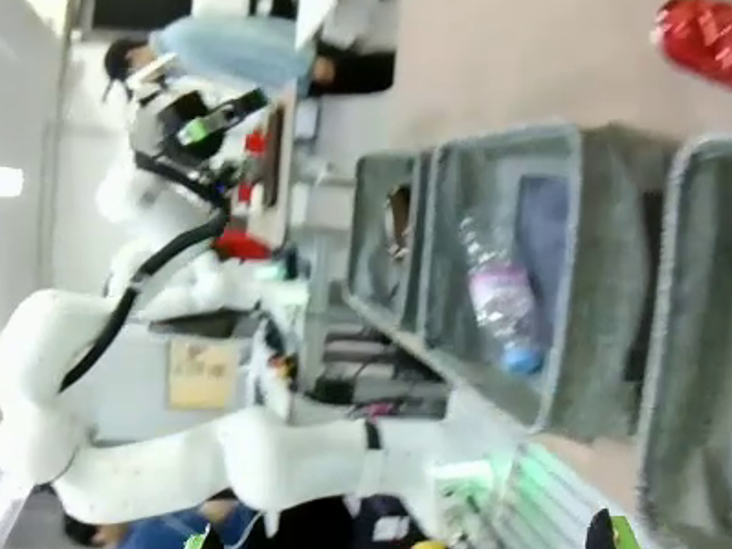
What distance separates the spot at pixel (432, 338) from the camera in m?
0.685 m.
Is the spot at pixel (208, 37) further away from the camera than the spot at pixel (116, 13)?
No.
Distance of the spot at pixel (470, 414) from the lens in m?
1.029 m.
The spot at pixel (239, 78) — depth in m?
2.481 m.
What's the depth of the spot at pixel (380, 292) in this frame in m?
0.941 m.
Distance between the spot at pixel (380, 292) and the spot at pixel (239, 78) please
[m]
1.799 m.
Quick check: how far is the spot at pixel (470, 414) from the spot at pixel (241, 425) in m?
0.360 m.
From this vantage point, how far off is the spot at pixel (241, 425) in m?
0.918 m.
